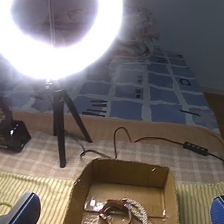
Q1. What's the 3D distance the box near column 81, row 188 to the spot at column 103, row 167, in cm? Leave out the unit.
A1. 6.6

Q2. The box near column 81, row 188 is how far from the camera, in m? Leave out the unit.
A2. 0.365

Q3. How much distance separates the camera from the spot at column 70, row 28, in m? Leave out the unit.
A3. 1.088

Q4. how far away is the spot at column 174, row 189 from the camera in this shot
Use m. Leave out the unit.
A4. 0.335

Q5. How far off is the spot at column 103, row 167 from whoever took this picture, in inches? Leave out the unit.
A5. 16.0

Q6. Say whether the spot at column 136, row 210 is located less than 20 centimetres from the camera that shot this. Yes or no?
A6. no

